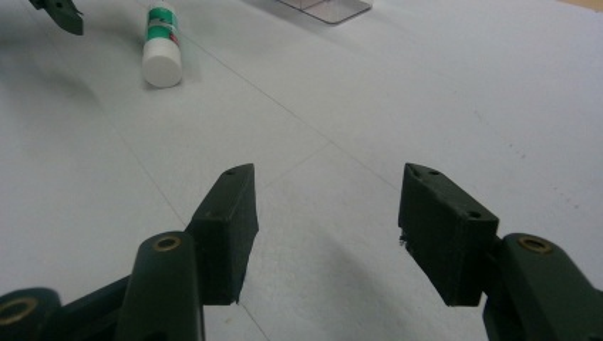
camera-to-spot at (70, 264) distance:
5.5 inches
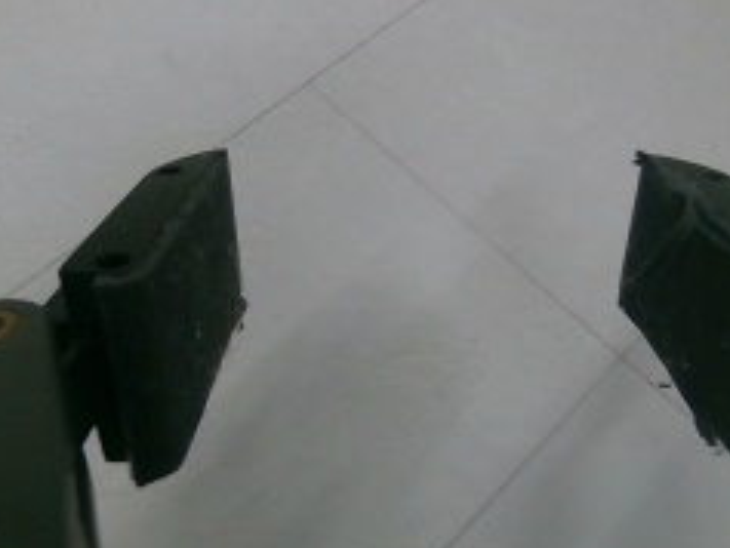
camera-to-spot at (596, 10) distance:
6.5 inches
